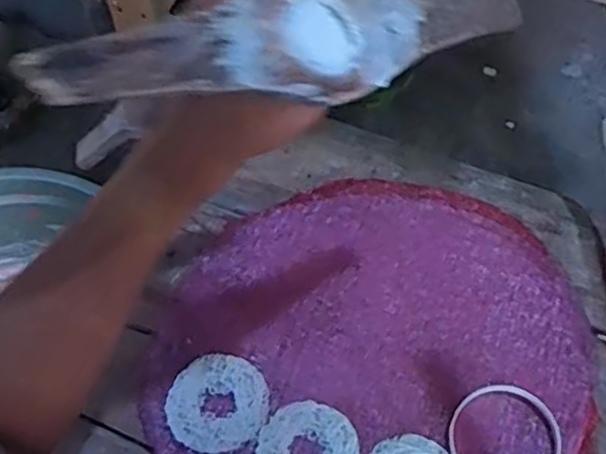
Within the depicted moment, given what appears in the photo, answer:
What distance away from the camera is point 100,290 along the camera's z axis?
0.395m

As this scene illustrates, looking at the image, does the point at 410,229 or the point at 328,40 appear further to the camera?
the point at 410,229

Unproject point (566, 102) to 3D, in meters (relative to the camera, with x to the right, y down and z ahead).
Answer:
(0.457, -0.216, 1.203)

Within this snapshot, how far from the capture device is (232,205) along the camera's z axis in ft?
2.289

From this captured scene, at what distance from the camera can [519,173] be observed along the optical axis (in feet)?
3.643

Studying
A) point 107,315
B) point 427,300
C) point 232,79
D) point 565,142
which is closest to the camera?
point 232,79

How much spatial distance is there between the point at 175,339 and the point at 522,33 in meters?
0.976

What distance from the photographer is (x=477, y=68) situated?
49.73 inches

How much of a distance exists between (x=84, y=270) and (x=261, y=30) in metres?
0.162

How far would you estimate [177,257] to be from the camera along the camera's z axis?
654 millimetres

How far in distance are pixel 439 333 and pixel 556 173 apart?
594 mm

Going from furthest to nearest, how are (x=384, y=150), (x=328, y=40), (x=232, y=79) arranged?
(x=384, y=150) > (x=328, y=40) > (x=232, y=79)

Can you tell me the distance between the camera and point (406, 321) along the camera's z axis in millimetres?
618

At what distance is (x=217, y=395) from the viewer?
58.4 centimetres

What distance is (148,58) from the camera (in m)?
0.304

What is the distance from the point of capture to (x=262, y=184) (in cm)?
70.3

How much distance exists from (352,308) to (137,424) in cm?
20.4

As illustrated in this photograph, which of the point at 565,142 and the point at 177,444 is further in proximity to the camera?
the point at 565,142

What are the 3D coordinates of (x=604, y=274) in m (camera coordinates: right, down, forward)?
(0.282, 0.044, 0.640)

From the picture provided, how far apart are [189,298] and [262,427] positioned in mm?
134

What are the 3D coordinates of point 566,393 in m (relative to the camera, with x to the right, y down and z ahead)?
(0.224, 0.141, 0.580)

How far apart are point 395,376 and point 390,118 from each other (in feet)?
2.227

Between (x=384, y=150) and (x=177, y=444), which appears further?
(x=384, y=150)
